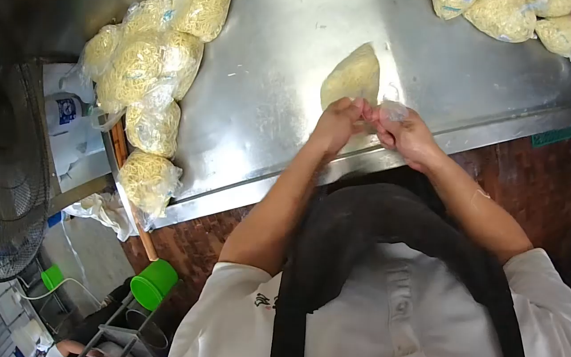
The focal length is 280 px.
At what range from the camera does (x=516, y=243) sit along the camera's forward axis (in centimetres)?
29.1

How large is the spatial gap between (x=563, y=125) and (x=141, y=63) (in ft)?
3.581

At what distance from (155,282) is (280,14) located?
165.9cm

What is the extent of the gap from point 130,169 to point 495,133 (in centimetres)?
93.8

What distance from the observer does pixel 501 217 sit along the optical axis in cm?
31.6

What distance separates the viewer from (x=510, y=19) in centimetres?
38.4

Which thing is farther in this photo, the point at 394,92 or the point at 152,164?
the point at 152,164

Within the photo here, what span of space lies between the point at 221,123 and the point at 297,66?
238 millimetres

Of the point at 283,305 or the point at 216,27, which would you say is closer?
the point at 283,305

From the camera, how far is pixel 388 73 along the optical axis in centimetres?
55.3

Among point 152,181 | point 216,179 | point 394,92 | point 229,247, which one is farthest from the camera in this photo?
point 216,179

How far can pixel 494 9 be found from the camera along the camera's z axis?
0.400 metres

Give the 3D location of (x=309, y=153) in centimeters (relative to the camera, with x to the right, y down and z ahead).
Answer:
(3.6, -3.8, 41.7)

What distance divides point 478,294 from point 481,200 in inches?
8.61

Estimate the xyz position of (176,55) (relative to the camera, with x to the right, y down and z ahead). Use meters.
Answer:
(-0.271, -0.284, 0.571)

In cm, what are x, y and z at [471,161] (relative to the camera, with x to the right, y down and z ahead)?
(103.6, -10.5, 129.5)

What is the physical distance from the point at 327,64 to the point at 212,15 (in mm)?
301

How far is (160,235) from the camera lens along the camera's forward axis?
1664 millimetres

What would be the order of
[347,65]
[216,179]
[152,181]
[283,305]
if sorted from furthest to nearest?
[216,179]
[152,181]
[347,65]
[283,305]

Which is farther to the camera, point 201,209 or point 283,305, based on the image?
point 201,209

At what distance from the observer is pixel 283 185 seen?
1.375ft

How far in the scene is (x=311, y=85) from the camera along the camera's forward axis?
600 millimetres

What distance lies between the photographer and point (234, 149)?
0.690 m
